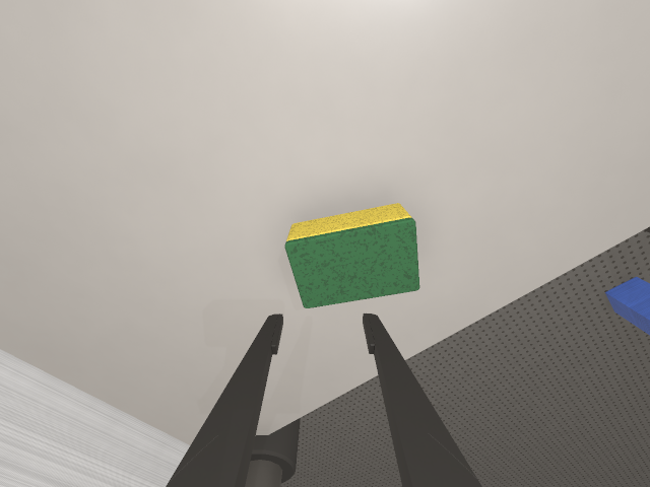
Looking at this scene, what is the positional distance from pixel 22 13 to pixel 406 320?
1.166ft

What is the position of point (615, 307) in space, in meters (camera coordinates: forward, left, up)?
(1.268, -1.440, -0.319)

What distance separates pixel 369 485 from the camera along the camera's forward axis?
83.48 inches

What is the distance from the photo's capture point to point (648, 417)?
1697 millimetres

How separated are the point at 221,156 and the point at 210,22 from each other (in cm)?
7.8

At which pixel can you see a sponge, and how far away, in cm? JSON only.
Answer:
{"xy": [354, 256], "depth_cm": 18.0}

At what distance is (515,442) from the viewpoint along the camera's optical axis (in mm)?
1836

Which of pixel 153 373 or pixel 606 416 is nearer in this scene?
pixel 153 373

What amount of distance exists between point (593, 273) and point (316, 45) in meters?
1.678

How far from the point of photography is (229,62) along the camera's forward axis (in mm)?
164

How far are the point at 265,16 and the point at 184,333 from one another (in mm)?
278

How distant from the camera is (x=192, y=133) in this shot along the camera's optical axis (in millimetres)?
183

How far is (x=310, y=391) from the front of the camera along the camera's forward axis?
0.305m

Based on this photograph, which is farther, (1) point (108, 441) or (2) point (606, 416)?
(2) point (606, 416)

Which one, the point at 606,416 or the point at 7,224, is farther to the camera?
the point at 606,416

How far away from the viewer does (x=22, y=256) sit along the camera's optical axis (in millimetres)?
227

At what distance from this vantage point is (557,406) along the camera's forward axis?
165.2 cm

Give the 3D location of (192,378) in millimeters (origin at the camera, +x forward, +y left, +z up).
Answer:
(297, 154, -157)
